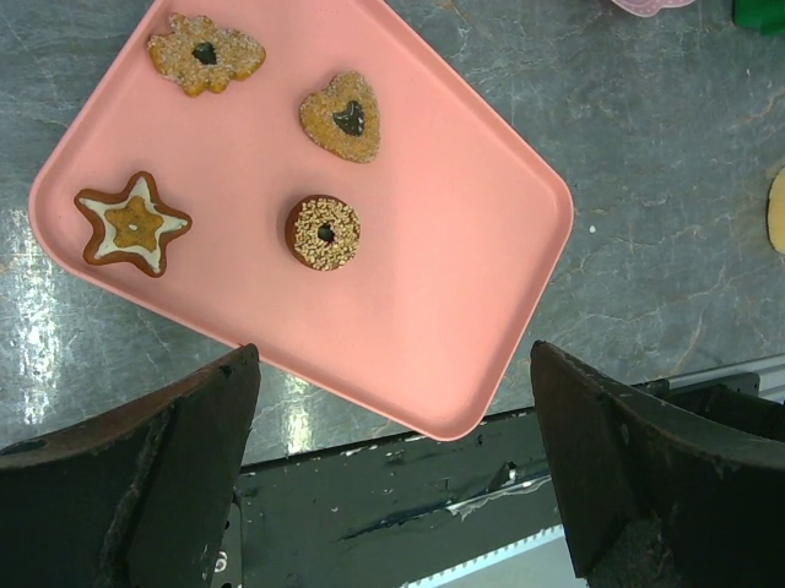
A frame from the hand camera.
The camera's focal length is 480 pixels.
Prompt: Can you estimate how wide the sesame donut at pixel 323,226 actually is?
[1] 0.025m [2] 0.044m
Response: 2

